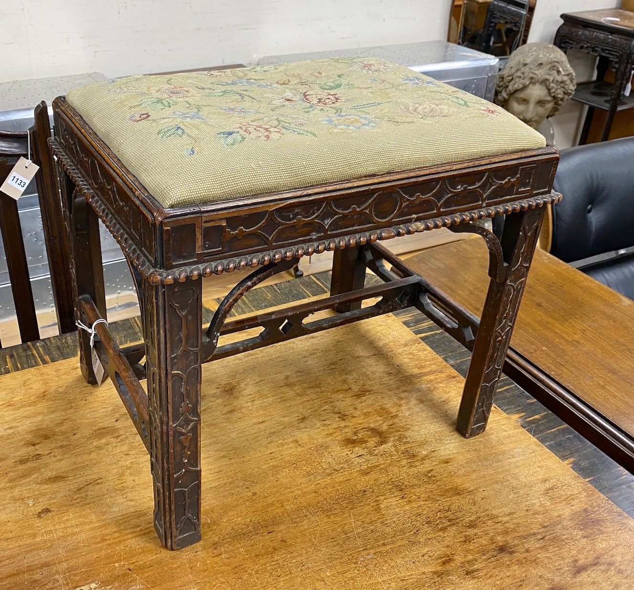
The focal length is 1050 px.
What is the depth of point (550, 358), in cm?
159.4
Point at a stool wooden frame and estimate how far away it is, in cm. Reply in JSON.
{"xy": [274, 250], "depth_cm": 108.9}
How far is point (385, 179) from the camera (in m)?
1.11
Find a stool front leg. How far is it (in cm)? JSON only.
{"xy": [173, 405], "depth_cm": 114.1}
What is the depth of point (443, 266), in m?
1.87
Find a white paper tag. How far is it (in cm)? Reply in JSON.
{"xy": [97, 368], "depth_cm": 147.3}
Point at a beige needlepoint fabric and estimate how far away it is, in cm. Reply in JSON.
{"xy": [287, 126], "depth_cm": 114.0}
